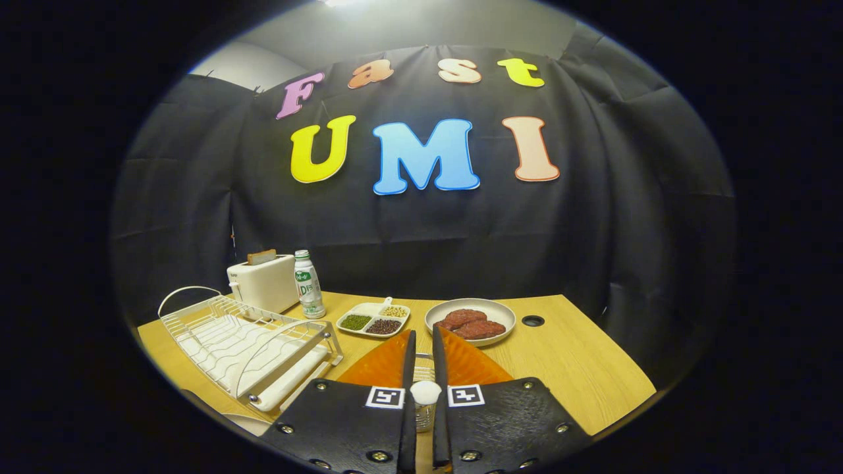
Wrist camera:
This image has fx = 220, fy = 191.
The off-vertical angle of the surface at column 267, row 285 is 2 degrees.
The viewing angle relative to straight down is 84 degrees.
